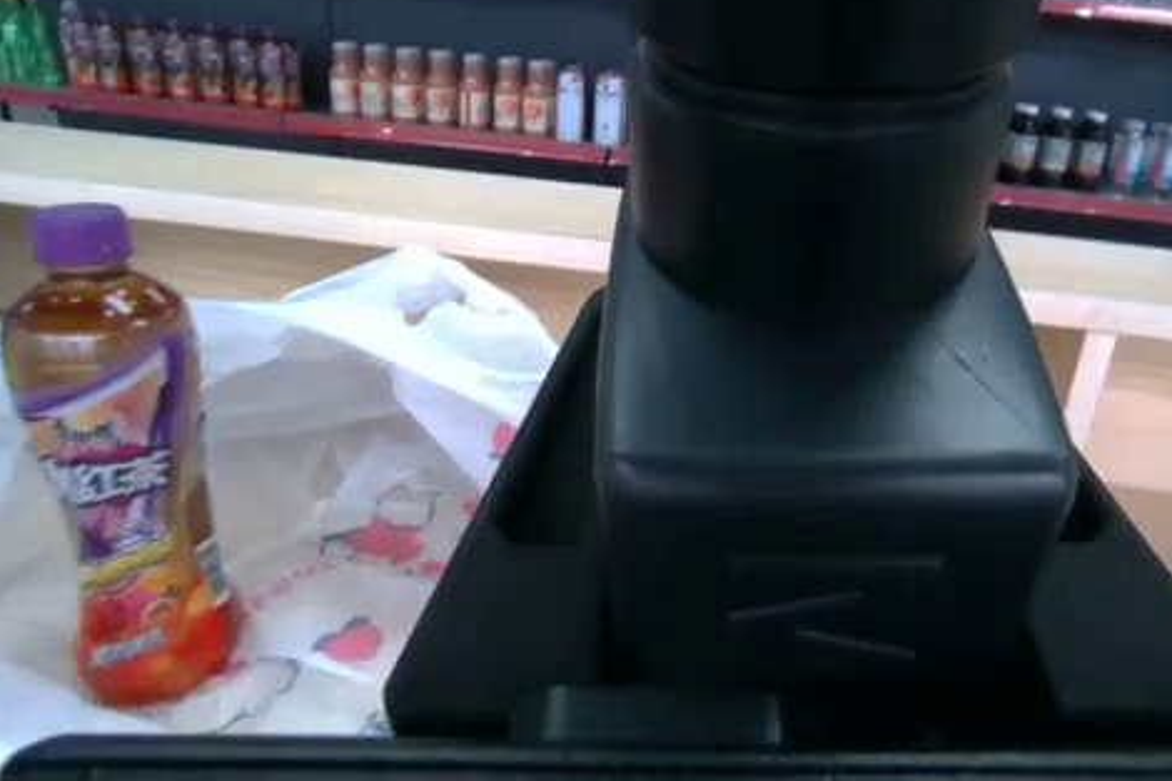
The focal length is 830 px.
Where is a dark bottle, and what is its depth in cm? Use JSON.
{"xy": [1083, 180], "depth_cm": 185.8}
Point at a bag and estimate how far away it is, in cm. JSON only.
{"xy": [320, 520], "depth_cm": 51.1}
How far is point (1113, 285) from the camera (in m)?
0.504
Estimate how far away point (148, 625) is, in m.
0.372
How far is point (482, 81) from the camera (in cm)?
191.6
